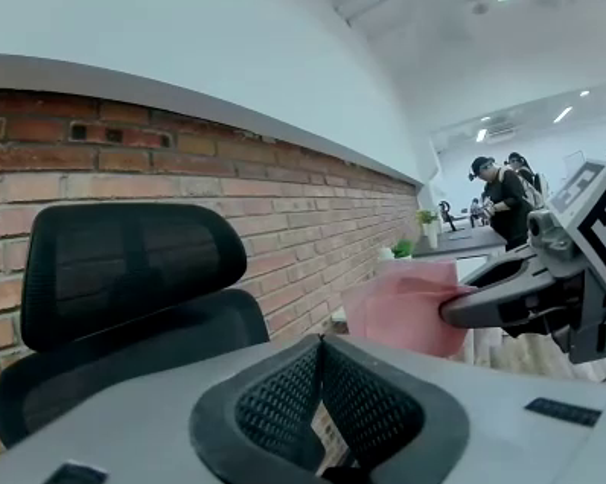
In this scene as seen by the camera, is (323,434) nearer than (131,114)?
No

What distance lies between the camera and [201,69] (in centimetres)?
47.1

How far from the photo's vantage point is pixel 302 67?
858 millimetres

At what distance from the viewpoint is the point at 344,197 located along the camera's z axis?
4.213 ft

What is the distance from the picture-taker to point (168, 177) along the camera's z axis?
0.54 meters

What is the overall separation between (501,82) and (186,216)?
149.62 inches

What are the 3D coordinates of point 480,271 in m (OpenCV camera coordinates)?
(0.186, 0.035, 0.204)

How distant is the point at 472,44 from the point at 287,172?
11.578 ft

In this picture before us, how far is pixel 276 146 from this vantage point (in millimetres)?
885

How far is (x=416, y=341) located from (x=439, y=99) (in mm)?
3681

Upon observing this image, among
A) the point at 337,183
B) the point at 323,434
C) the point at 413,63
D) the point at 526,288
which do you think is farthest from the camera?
the point at 413,63

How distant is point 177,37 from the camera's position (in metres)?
0.41

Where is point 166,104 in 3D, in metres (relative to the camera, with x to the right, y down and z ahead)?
(-0.348, -0.337, 0.473)

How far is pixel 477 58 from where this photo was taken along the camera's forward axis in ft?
6.68

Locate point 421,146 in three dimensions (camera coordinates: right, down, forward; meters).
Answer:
(1.731, -1.386, 2.943)

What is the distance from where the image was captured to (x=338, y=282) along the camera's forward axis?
1.07m

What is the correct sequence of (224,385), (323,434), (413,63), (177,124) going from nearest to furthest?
(224,385), (177,124), (323,434), (413,63)

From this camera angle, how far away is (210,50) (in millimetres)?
491

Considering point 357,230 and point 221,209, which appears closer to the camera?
point 221,209

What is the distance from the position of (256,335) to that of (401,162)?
6.303 feet

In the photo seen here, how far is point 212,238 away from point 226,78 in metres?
0.46

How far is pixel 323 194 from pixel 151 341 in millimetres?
928

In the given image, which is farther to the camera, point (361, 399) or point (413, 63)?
point (413, 63)
